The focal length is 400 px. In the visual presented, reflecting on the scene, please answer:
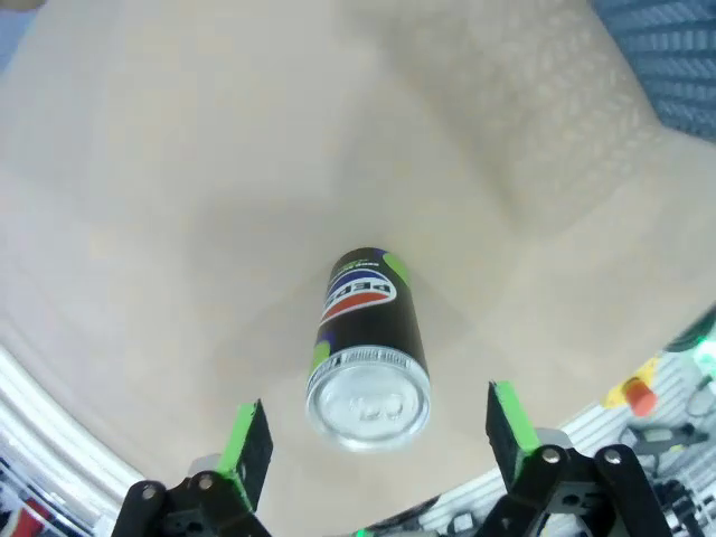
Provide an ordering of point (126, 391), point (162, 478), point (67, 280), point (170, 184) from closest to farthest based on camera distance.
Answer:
point (170, 184)
point (67, 280)
point (126, 391)
point (162, 478)

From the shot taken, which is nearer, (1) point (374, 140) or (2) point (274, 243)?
(1) point (374, 140)

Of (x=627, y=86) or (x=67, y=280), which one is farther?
(x=67, y=280)

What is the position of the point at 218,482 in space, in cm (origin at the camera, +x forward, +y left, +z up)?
(9.8, 4.1, -5.3)

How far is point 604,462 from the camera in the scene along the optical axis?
9.2cm

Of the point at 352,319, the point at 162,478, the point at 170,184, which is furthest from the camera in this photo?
the point at 162,478

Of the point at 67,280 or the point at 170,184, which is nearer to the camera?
the point at 170,184

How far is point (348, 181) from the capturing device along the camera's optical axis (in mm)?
264

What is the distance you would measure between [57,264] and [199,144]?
182mm

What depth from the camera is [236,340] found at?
12.47 inches

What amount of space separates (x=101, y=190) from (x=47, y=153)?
0.222 feet

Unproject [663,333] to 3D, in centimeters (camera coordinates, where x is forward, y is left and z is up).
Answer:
(31.6, -28.8, -4.3)

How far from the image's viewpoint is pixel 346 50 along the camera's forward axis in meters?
0.23

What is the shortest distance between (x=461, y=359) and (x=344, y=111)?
0.21 meters

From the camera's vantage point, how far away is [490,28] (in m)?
0.22

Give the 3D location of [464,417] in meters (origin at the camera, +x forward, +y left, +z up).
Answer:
(0.351, -0.091, -0.118)

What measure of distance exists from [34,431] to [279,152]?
0.49 m

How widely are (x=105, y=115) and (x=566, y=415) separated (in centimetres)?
48.1

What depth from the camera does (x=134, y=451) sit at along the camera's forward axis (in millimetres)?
381

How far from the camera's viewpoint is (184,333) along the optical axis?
0.32 metres

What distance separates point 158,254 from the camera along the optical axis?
0.935 feet

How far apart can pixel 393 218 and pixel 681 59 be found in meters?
0.22

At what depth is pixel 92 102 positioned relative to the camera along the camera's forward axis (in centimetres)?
23.2
